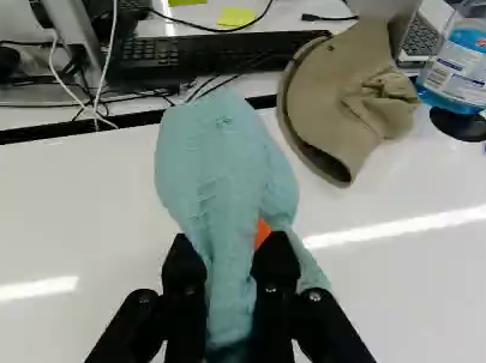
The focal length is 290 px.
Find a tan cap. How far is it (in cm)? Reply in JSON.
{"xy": [351, 104], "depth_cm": 42.1}
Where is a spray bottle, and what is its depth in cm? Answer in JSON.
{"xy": [473, 55], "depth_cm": 39.4}
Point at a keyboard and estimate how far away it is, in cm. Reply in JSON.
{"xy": [192, 53], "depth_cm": 51.0}
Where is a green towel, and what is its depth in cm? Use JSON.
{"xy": [223, 165], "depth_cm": 12.3}
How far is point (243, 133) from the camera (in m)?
0.128
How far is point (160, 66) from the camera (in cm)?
48.1
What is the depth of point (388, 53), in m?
0.495
